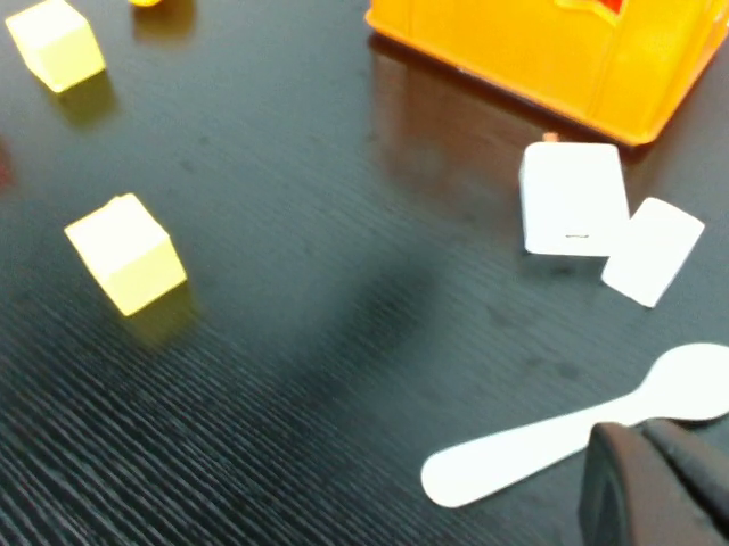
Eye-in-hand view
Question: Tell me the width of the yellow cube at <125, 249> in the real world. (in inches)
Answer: 1.5

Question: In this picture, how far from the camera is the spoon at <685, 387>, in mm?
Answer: 315

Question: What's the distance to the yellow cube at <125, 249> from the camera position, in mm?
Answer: 323

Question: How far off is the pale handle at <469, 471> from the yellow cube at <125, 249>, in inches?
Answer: 7.3

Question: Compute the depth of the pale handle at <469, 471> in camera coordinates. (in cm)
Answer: 29.6

